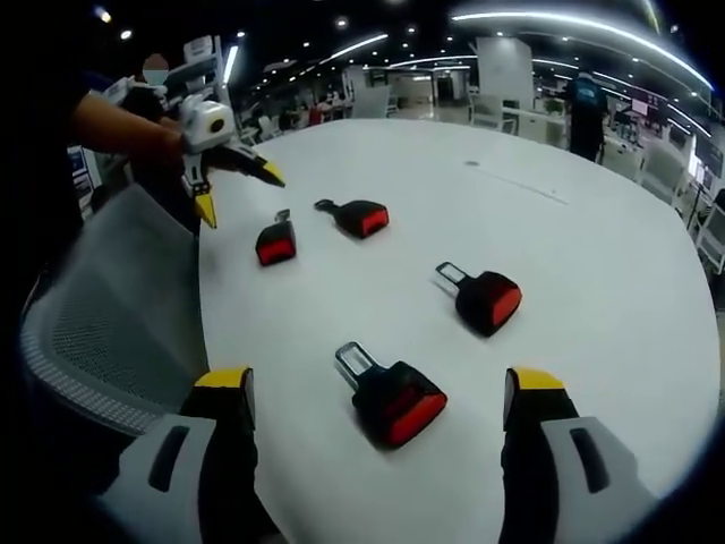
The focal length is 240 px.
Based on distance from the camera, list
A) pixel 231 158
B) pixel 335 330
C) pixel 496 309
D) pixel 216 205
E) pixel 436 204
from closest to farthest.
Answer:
pixel 496 309 → pixel 335 330 → pixel 231 158 → pixel 436 204 → pixel 216 205

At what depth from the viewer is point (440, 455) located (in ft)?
0.394

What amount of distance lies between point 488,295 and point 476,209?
0.724 ft

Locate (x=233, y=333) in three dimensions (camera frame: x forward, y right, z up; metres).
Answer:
(0.221, -0.144, -0.069)

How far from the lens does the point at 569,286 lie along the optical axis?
206mm

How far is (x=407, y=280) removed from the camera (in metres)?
0.251

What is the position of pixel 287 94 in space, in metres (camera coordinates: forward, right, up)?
(4.376, -1.962, 4.160)

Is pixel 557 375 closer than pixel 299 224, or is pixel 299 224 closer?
pixel 557 375

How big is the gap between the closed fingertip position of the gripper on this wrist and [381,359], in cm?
6.2

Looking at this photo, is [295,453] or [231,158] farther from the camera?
[231,158]

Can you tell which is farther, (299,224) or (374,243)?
(299,224)

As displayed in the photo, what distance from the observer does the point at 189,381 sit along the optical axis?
0.590 feet

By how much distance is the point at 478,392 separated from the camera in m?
0.150

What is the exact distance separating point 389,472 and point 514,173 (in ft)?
2.002

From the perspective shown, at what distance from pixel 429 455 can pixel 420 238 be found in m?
0.248

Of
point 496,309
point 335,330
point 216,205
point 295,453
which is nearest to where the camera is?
point 295,453

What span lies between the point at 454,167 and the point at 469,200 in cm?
18.9

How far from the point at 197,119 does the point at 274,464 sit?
1.275 ft

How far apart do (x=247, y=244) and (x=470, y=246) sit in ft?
1.102

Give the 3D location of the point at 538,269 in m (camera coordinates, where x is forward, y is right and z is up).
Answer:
(0.234, 0.201, 0.000)

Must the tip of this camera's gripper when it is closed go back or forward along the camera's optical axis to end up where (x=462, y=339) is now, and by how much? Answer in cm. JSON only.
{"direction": "forward", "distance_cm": 6.2}

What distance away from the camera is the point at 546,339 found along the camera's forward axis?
168 mm

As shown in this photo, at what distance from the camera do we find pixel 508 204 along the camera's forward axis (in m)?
0.356

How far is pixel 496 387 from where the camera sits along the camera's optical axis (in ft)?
0.491

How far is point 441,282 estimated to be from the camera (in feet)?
0.797

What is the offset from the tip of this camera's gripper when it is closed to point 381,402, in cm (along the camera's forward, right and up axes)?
(0.9, 0.3, -2.2)

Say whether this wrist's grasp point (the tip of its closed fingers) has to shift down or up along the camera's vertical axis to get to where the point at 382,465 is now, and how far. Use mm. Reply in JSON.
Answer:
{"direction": "down", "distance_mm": 69}
